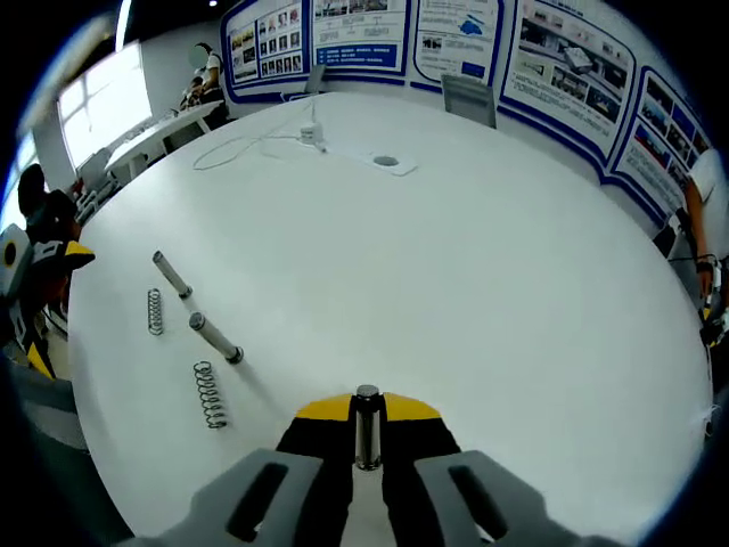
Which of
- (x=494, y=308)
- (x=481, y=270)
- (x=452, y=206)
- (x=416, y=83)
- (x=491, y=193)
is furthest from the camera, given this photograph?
(x=416, y=83)

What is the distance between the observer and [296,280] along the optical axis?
207 mm

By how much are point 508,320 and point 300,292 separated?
188 millimetres

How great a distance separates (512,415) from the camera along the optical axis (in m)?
0.139

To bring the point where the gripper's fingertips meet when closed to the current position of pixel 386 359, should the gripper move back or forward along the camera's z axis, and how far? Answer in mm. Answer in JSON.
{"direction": "forward", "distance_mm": 43}

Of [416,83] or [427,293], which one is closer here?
[427,293]

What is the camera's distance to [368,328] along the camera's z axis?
183mm

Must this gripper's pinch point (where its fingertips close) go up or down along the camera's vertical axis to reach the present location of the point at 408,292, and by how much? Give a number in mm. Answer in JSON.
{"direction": "up", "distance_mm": 53}

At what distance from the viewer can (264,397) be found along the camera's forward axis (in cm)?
14.5

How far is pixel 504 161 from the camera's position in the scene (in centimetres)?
42.7

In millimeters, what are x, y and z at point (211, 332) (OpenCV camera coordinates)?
(-99, 32, 125)

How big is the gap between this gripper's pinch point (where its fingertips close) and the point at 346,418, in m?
0.048

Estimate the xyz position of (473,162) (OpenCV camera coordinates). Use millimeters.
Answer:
(202, -231, 393)

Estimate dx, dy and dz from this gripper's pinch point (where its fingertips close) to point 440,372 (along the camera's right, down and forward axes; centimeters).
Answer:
(4.8, 0.5, 3.7)

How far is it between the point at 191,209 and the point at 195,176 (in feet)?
0.474

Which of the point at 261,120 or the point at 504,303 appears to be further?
the point at 261,120

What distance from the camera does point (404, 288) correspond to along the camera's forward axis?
0.677 ft

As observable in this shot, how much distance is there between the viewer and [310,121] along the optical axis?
0.517 m

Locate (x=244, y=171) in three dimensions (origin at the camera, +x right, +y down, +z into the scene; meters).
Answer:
(-0.214, -0.190, 0.342)

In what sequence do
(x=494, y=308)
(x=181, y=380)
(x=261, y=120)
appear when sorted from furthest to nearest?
1. (x=261, y=120)
2. (x=494, y=308)
3. (x=181, y=380)

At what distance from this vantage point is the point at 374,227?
10.01 inches

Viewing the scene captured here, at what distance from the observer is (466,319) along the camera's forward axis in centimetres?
19.0

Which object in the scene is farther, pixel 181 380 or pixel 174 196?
pixel 174 196

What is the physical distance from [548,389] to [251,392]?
0.787ft

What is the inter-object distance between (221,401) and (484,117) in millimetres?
1570

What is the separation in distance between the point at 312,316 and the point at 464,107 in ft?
4.395

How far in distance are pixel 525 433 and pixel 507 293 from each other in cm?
13.4
